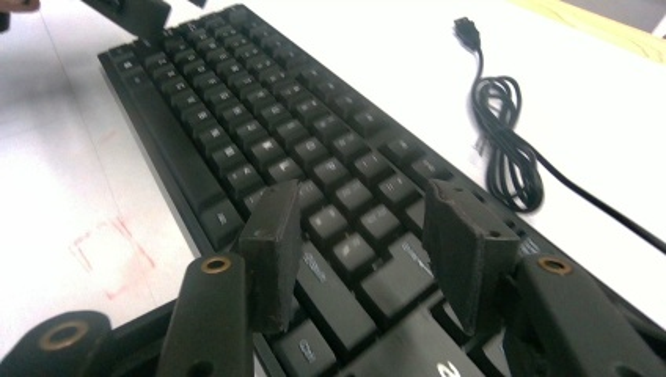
[request] Does the camera see the spot at (x=605, y=137) from a shorter distance than the keys at (x=363, y=197)?
[reply] No
[request] distance camera the spot at (x=247, y=55)
Roughly is fine.
[reply] 0.24 metres
[request] distance camera the spot at (x=335, y=110)
Roughly is fine.
[reply] 0.21 metres
[request] Is the spot at (x=487, y=228) nearer than 0.2 metres to the camera or not?
[reply] Yes
[request] For this image, determine the depth of the spot at (x=616, y=135). Roughly is fine.
[reply] 0.22 metres
[request] What's the range from the camera to the spot at (x=154, y=145)? Roughly is fine.
[reply] 0.20 metres
[request] how far apart the keys at (x=363, y=197) and the spot at (x=605, y=137)
Roughly is fine.
[reply] 0.18 metres
